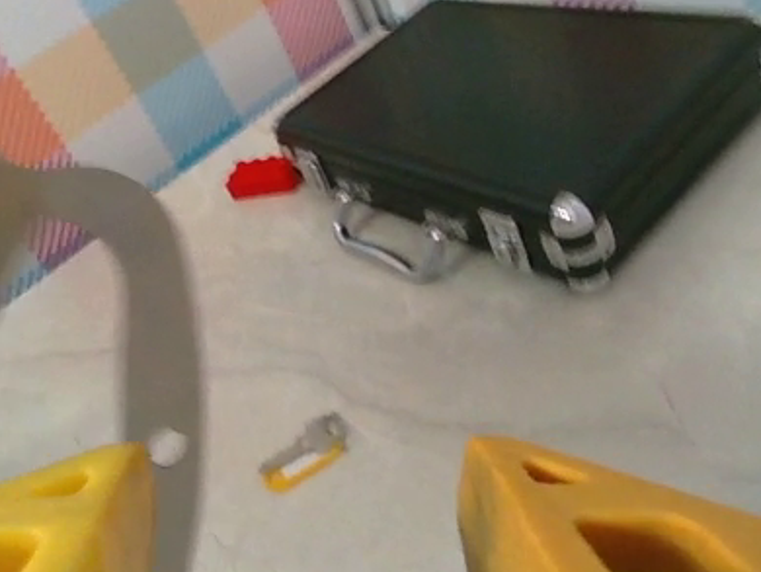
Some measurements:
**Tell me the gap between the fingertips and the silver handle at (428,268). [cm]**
40.7cm

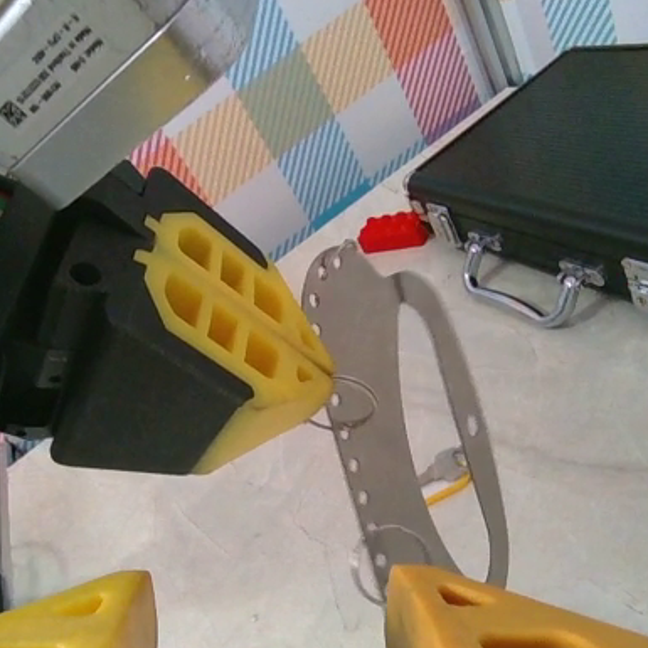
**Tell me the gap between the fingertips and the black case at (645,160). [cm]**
43.0cm

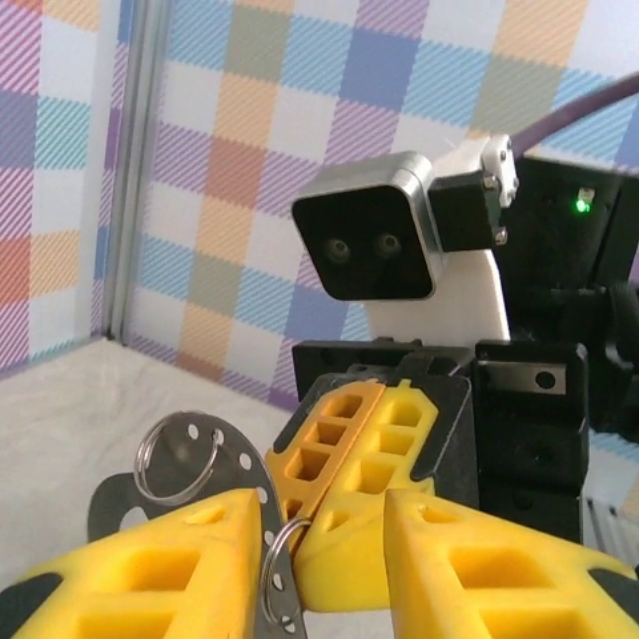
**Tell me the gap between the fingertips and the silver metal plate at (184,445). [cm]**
4.9cm

